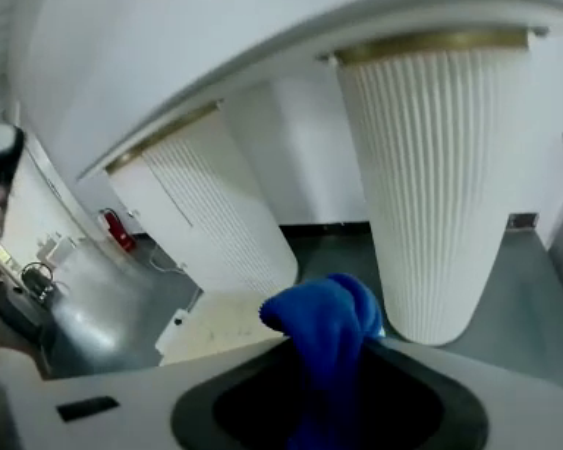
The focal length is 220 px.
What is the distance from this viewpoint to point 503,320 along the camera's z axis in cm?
44.0

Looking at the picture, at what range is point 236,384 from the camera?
0.065 metres

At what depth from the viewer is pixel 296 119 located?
0.763 meters

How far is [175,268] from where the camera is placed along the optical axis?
4.622 feet

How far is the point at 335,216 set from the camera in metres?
0.989

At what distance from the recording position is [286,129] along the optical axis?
2.643 feet

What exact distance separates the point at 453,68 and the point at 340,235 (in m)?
0.924

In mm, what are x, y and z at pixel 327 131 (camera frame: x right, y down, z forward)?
(157, -340, 750)

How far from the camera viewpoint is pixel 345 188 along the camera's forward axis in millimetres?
874

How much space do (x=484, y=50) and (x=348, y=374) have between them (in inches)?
11.75

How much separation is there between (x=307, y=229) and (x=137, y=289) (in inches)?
48.96

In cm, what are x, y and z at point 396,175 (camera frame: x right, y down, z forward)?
(16.5, -7.4, 28.8)

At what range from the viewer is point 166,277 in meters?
1.382

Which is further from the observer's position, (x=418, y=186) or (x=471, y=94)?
(x=418, y=186)

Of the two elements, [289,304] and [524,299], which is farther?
[524,299]

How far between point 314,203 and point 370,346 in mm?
910

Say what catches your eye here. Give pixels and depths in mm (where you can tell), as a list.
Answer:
- seat (204,327)
- blue cloth (326,355): 92 mm

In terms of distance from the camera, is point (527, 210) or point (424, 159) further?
point (527, 210)
